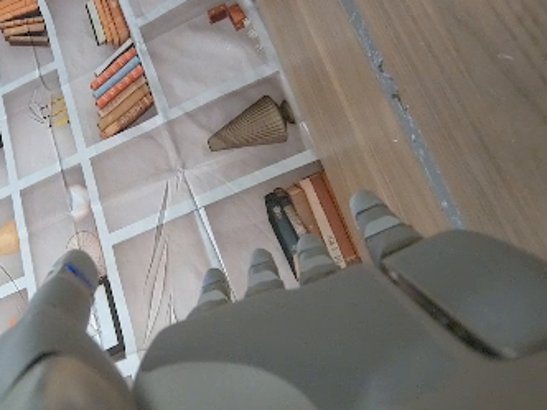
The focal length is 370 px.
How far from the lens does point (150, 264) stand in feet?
1.705

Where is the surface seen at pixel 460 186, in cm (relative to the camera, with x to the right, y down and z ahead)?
(11.2, -1.1, 27.1)

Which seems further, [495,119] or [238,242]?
[238,242]

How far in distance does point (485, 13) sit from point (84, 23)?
66.1 centimetres

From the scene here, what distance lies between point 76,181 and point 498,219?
0.543 metres

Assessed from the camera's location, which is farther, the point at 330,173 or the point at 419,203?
the point at 330,173

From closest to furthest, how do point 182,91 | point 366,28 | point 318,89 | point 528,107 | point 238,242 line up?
point 528,107, point 366,28, point 318,89, point 238,242, point 182,91

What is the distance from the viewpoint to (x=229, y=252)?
526 millimetres

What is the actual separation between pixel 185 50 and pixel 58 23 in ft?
0.907

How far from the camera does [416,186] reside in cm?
32.5

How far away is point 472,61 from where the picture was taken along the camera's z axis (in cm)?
22.0

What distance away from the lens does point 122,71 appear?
0.599m

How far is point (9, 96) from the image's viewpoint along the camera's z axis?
595 millimetres

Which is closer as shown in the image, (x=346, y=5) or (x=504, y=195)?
(x=504, y=195)

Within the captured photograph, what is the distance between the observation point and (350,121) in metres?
0.406

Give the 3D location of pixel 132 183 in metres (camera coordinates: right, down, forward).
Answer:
(-0.225, -0.031, 0.550)

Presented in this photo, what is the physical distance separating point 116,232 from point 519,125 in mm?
485

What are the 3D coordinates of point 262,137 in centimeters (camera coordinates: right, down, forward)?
(-2.1, -9.4, 56.7)

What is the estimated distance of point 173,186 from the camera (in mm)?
548

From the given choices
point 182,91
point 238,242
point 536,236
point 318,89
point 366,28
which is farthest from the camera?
point 182,91

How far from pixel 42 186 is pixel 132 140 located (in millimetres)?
176

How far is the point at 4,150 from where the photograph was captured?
56.8cm

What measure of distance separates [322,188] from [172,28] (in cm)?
36.1
